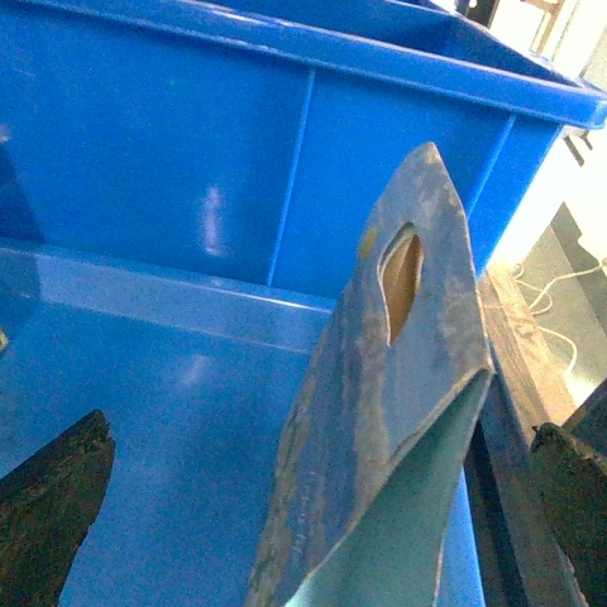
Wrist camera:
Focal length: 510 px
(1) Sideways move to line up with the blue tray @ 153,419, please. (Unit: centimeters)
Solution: left by 7.5 cm
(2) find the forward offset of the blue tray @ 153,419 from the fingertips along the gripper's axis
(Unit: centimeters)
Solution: 12.4 cm
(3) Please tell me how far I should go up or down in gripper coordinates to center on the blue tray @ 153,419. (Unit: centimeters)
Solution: down by 11.1 cm
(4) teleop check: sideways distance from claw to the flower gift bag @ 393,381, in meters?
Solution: right by 0.016 m
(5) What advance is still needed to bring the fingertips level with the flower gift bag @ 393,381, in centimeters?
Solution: 1.2 cm
